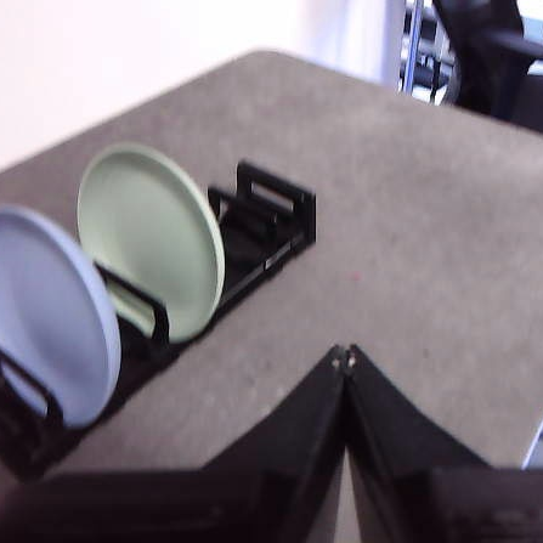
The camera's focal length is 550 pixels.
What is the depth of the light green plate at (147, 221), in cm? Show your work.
True span ~ 19.1 cm
Edge pixels: (90, 165), (219, 298)
Span in the image = sqrt((219 - 90)**2 + (298 - 165)**2) = 185 px
Depth = focal length * true span / span in the image = 550 * 19.1 / 185 = 56.8 cm
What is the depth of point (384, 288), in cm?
65.1
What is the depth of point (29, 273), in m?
0.51
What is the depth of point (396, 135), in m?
0.90
